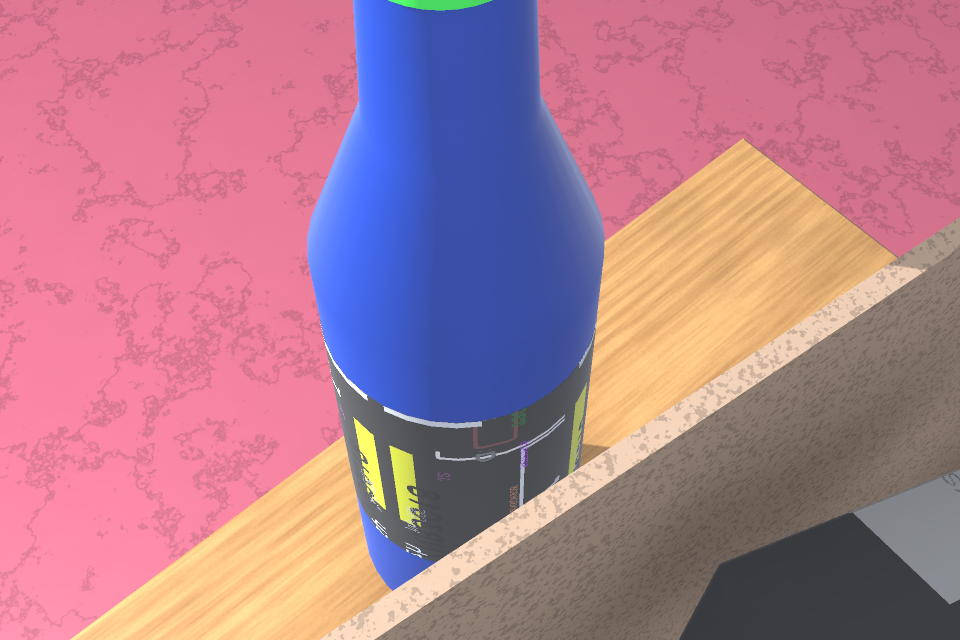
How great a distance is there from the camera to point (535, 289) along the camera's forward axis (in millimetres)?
244

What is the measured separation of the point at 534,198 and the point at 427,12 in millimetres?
49

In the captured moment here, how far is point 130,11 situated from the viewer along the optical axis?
183.0 cm

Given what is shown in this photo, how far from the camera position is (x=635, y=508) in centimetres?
21.7

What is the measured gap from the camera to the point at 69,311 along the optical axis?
61.34 inches

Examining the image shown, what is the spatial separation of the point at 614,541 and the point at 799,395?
0.135ft

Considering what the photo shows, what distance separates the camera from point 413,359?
249 millimetres

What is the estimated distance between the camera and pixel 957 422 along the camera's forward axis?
330 mm

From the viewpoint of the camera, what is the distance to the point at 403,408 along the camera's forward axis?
267mm

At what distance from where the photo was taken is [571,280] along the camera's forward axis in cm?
25.0

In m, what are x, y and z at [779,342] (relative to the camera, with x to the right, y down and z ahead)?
(0.049, 0.004, 0.213)

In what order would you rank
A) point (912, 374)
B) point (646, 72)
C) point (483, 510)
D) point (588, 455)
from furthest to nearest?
1. point (646, 72)
2. point (588, 455)
3. point (483, 510)
4. point (912, 374)

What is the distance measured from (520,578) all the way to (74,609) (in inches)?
49.34

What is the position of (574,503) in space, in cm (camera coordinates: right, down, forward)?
(1.4, 2.8, 19.8)

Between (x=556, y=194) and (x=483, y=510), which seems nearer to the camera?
(x=556, y=194)

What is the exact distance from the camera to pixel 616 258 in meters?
0.431

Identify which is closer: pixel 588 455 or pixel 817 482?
pixel 817 482

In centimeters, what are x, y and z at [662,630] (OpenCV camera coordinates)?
(4.1, 7.0, 29.6)

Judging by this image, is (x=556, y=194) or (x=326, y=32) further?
(x=326, y=32)

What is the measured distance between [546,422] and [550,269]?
0.049 metres

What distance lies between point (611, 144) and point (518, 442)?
1.440 m

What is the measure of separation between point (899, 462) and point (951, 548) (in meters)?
0.088

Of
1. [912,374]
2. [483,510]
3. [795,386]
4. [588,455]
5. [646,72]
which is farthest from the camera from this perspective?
[646,72]
